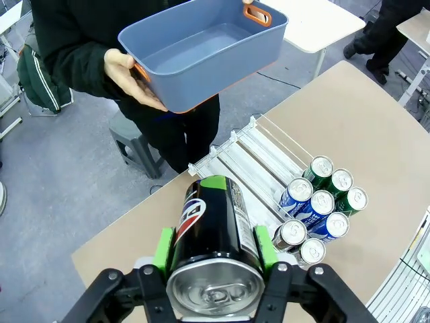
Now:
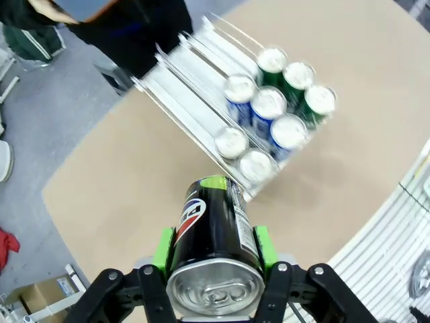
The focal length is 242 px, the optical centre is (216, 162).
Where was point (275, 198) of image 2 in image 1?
hidden
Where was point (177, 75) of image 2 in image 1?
[227, 165]
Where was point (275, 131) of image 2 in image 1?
[328, 224]
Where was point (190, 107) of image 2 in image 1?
hidden
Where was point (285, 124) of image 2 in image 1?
[334, 219]
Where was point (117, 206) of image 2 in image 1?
hidden
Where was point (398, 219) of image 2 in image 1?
[398, 285]
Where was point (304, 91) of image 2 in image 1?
[345, 192]
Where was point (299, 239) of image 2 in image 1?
hidden
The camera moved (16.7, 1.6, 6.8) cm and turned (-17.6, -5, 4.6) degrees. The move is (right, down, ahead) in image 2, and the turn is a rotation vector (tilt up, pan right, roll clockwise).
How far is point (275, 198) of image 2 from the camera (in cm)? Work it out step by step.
Same point in image 1: hidden, so can't triangulate
Depth ≈ 46.7 cm
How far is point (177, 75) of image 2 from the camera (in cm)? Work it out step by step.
Same point in image 1: (227, 165)
Lens distortion: too large to triangulate
Depth ≈ 53.8 cm
